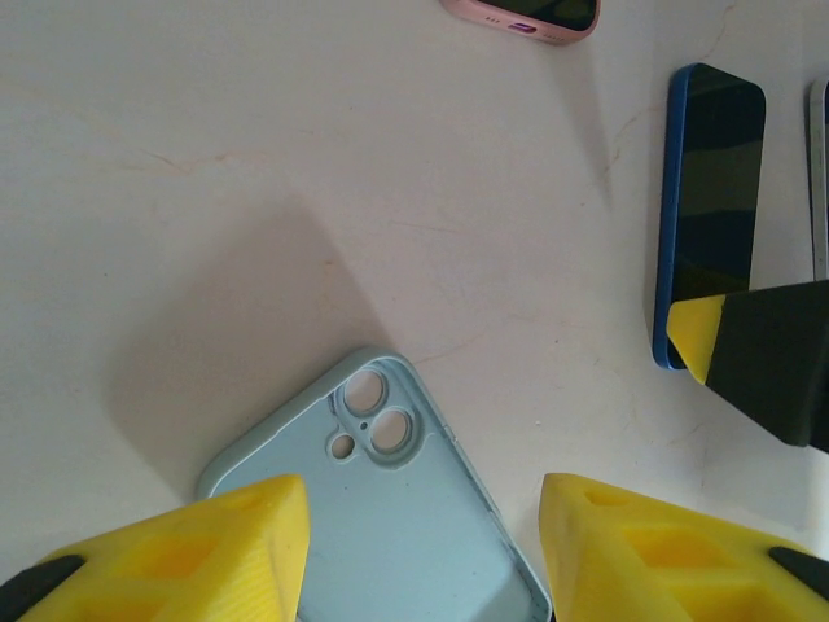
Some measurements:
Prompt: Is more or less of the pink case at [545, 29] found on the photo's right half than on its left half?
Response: More

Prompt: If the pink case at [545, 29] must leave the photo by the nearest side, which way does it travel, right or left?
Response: Right

